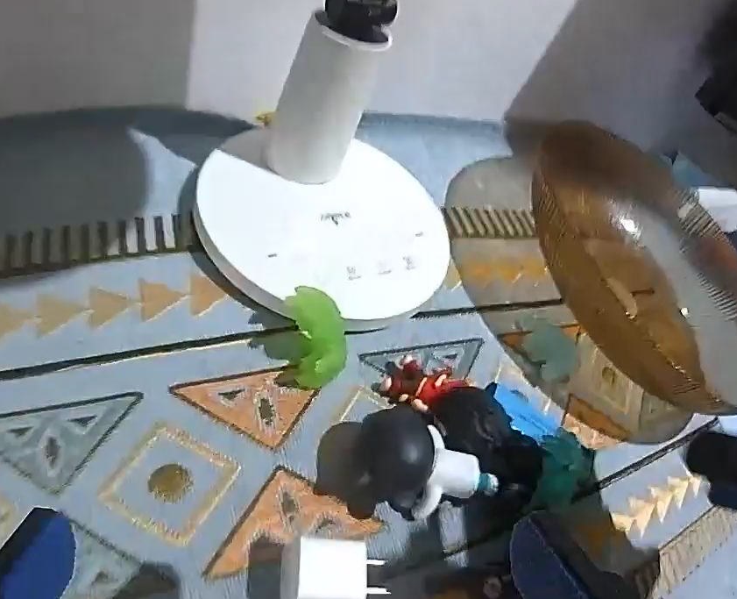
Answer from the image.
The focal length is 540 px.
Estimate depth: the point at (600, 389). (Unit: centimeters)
35.0
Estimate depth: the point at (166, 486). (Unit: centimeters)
20.8
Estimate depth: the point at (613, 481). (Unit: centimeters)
30.9
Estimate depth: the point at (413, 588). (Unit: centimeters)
22.3
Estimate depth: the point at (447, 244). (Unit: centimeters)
34.1
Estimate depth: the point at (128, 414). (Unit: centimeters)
21.9
